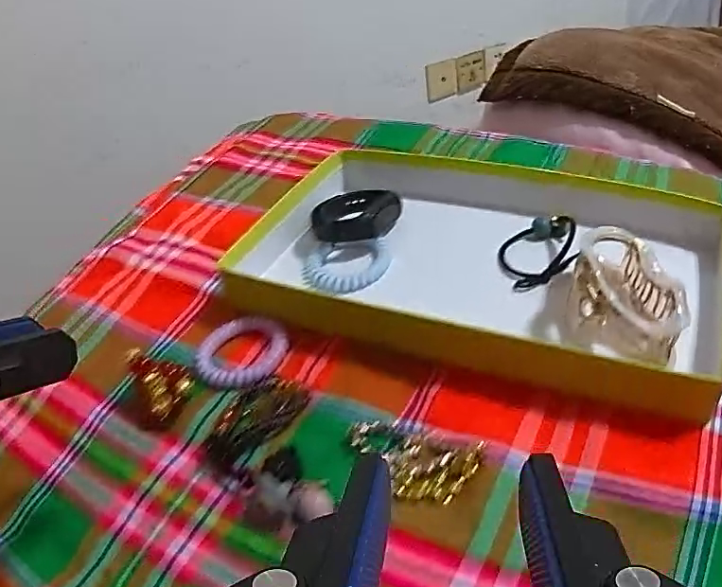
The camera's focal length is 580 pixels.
1. need distance the point at (565, 43) to the point at (638, 117)
Answer in cm. Number only.
15.4
2. What distance is the point at (317, 204) from the camera at, in cm? Number only.
41.3
3. How much is the distance from the point at (317, 204) to the point at (196, 188), in cm? Number only.
13.7
4. Give the 3D distance separating the point at (16, 306) and the point at (419, 494). Answer in cm. Number only.
96.6
5. Which object, the point at (565, 43) or the point at (638, 117), has more distance to the camera?
point at (565, 43)
6. Of the point at (419, 494) and the point at (16, 306), which lies nearer to the camera?
point at (419, 494)
